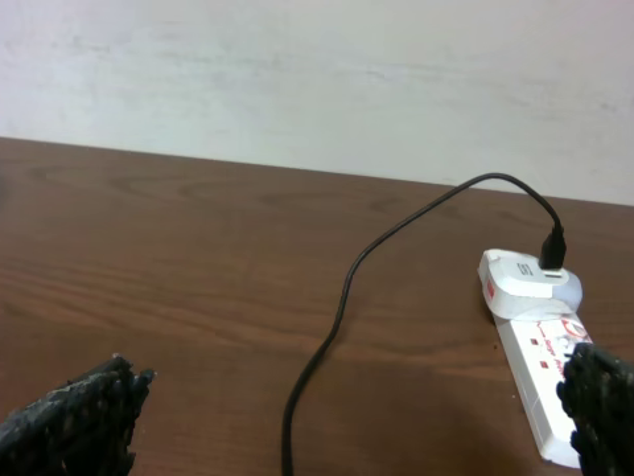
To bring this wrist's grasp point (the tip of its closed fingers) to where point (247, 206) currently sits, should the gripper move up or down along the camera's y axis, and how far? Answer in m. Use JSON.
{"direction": "up", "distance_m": 0.072}

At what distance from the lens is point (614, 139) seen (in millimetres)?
543

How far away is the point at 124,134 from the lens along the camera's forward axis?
0.640 metres

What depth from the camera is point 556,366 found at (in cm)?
28.6

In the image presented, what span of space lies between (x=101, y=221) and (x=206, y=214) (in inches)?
4.37

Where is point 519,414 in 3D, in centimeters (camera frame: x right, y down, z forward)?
(13.8, 12.0, 28.4)

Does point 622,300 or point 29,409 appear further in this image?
point 622,300

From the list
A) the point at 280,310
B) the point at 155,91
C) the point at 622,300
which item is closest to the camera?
the point at 280,310

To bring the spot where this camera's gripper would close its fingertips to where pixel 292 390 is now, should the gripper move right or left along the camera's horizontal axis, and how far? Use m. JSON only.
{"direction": "left", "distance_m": 0.021}

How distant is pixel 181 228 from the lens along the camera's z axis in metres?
0.473

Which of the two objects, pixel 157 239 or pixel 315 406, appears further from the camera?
pixel 157 239

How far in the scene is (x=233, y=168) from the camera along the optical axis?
615 millimetres

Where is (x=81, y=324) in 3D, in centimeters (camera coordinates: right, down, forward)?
(-18.3, 6.7, 34.2)

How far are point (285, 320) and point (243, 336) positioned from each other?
0.037m

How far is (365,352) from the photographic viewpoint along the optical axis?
32.9 centimetres

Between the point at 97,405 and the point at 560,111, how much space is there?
0.609 meters

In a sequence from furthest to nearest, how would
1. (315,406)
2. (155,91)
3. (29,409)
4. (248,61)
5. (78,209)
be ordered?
(155,91) → (248,61) → (78,209) → (315,406) → (29,409)

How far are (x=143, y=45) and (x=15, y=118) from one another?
24.5 centimetres

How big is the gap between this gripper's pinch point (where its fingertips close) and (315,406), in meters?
0.206

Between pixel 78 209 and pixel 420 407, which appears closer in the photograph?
pixel 420 407

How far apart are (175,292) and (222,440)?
15.4cm

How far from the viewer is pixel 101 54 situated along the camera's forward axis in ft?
1.921

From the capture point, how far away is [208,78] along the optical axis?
0.582m

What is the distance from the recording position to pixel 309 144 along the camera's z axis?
609 millimetres

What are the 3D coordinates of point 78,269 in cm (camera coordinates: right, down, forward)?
(-21.8, 2.9, 40.3)

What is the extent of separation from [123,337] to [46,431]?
0.284m

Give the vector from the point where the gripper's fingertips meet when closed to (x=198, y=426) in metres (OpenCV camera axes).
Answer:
(-0.078, 0.083, 0.176)
